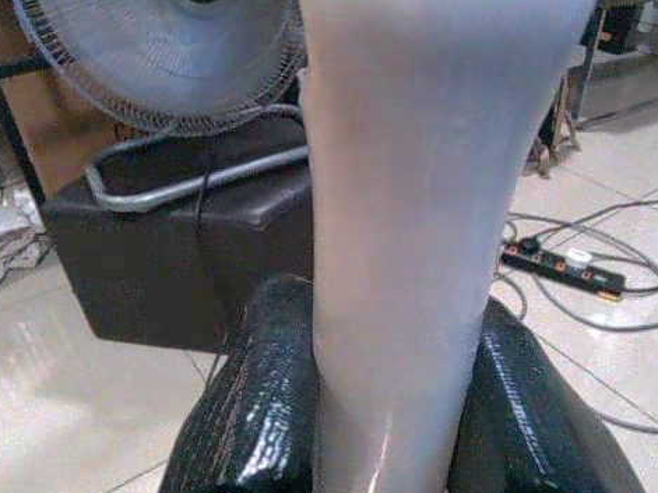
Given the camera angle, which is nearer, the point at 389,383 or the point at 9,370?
the point at 389,383

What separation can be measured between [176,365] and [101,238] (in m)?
0.256

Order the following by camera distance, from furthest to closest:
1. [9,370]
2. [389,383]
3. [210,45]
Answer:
[9,370] > [210,45] > [389,383]

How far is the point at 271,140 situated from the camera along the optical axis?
3.117 feet

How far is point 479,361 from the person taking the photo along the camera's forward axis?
73 millimetres

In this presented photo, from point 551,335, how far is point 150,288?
2.254ft

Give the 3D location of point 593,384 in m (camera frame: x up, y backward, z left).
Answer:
(-0.222, -0.907, -0.423)

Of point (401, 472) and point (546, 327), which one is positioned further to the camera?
point (546, 327)

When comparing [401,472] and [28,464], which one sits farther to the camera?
[28,464]

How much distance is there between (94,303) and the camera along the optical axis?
3.217 ft

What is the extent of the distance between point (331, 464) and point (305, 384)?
0.015 metres

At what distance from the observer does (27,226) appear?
1.193 metres

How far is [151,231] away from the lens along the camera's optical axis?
33.52 inches

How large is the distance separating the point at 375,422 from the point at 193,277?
85.2cm

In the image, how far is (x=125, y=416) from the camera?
0.903 meters

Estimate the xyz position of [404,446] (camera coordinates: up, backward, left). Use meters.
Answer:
(-0.025, -0.071, -0.009)

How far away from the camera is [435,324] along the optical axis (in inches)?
2.43

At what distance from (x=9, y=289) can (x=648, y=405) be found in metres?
1.202

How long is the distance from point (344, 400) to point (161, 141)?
97.2 centimetres

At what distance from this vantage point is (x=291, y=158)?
0.899 meters

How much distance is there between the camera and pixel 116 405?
92.1cm

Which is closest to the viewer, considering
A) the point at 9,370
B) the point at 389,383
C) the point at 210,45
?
the point at 389,383

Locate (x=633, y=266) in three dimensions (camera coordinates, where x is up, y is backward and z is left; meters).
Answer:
(-0.039, -1.129, -0.605)
